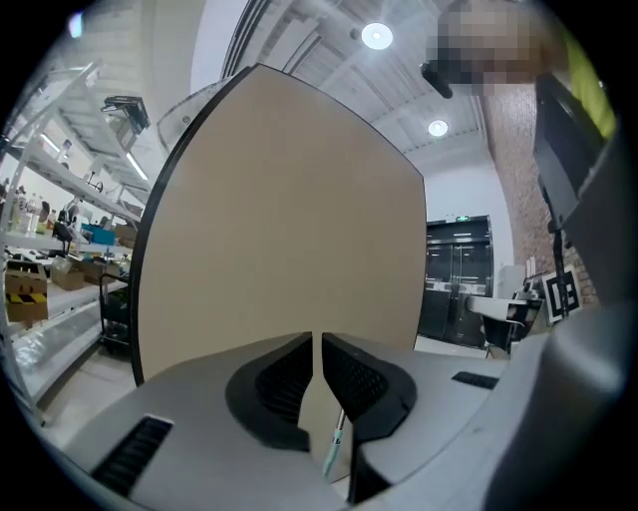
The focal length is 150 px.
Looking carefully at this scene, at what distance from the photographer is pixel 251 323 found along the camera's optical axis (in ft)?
0.825

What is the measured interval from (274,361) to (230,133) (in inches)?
15.47

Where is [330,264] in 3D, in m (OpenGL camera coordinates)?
(0.025, -0.022, -0.342)

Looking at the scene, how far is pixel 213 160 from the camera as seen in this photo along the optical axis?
22.5 cm

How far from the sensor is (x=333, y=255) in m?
0.348

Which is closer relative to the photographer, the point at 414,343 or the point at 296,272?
the point at 296,272

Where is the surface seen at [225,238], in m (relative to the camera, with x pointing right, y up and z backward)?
(-0.165, 0.031, -0.238)

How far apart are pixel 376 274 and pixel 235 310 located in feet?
1.196

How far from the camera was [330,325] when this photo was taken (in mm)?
334

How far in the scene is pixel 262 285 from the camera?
0.875ft

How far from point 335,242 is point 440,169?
5358mm

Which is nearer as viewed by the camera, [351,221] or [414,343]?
[351,221]

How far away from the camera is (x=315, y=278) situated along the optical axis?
0.322 m

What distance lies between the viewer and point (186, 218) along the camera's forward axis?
205 millimetres

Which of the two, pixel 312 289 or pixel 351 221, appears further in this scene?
pixel 351 221

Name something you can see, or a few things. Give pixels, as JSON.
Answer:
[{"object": "mop handle", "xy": [337, 445]}]

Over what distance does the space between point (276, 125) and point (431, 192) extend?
16.439 ft

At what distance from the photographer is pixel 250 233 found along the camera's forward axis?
0.260 m
